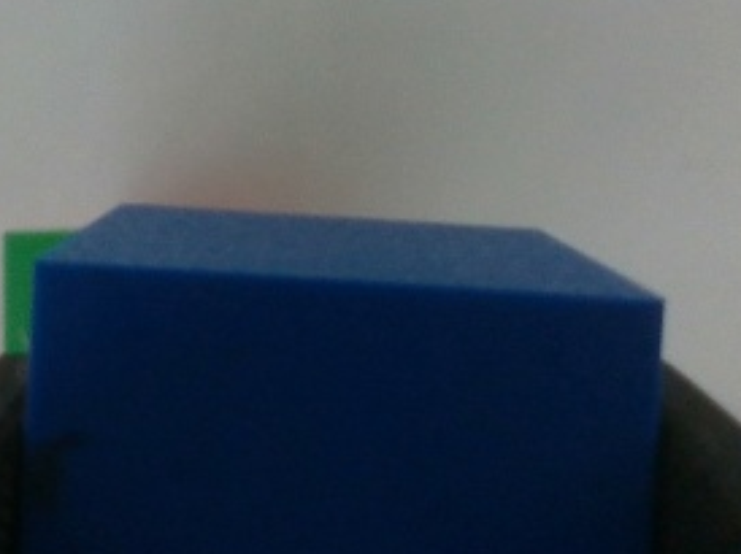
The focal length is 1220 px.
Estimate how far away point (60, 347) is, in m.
0.101
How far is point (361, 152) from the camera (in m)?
0.300
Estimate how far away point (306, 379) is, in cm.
10.0
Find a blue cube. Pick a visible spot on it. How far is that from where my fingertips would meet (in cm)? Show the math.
Where the fingertips would meet: at (309, 457), depth ≈ 11.9 cm
Blue cube: at (344, 414), depth ≈ 10.0 cm
Forward = object depth − fingertip depth = 10.0 − 11.9 = -1.9 cm
Right of the fingertips ≈ 0.2 cm
Down from the fingertips ≈ -0.9 cm
Distance = √(forward² + right² + down²) = √((-1.9)² + 0.2² + (-0.9)²) = 2.1 cm
